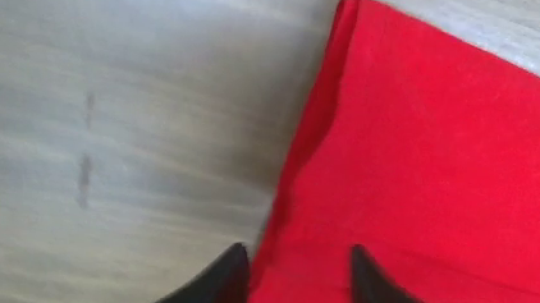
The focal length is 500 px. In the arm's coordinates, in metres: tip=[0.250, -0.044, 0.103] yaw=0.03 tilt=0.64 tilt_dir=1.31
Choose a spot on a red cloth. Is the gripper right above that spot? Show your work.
Red cloth: at (531, 211)
Spot straight below the gripper: (263, 182)
Gap right in the image ≈ 0.138 m
Gap up in the image ≈ -0.023 m
Image right, in the arm's axes = (cos(yaw), sin(yaw)) = (cos(0.03), sin(0.03)) = (1.000, 0.030)
Image up, in the arm's axes = (-sin(yaw), cos(yaw)) = (-0.030, 1.000)
Move = gap right × image right + gap up × image up = 0.138 × (1.000, 0.030) + (-0.023) × (-0.030, 1.000) = (0.139, -0.019) m
Goal = tip + move = (0.250, -0.044) + (0.139, -0.019) = (0.389, -0.063) m
Length of the move = √(0.139² + (-0.019)²) = 0.140 m
Lined up (within 0.02 m)? 0.140 ≥ 0.02, so no
